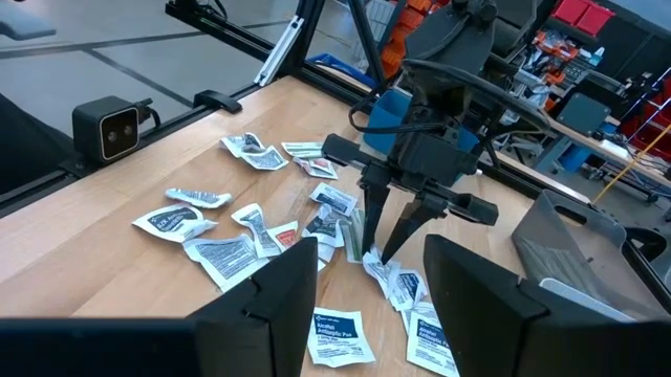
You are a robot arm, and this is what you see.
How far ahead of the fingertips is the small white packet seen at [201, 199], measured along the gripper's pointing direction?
0.197 m

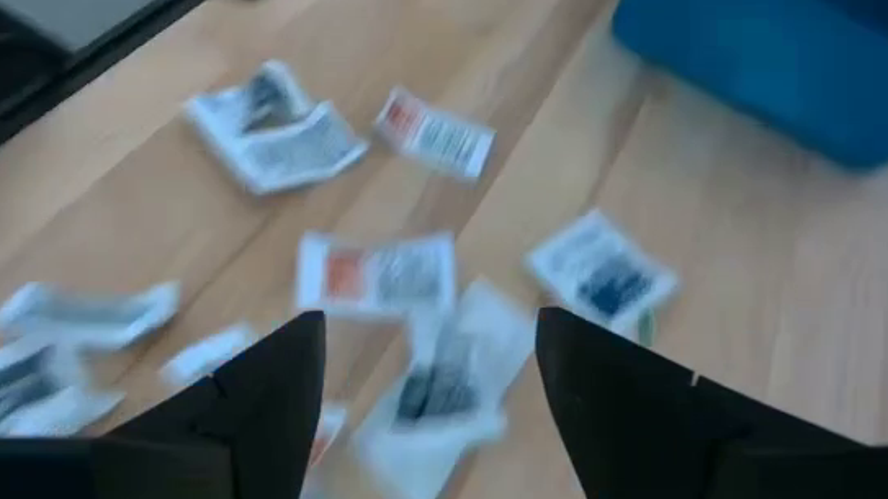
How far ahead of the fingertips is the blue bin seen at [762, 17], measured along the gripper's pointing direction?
0.186 m

